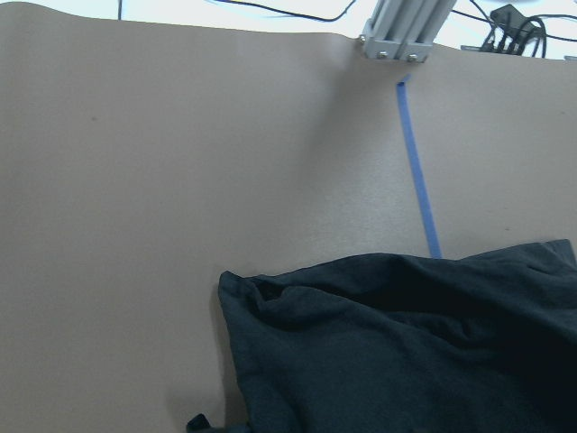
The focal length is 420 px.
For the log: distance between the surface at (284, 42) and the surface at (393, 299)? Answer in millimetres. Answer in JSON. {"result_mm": 270}
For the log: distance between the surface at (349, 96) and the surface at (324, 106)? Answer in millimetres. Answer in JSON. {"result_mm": 29}
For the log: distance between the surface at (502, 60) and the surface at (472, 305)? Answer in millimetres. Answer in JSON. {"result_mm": 298}
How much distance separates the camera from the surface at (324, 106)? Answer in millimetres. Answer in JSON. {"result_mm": 392}
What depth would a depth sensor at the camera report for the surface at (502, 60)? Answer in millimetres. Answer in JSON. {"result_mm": 463}
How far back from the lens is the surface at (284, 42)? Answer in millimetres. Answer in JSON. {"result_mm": 418}
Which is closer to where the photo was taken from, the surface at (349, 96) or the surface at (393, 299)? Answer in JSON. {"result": "surface at (393, 299)"}
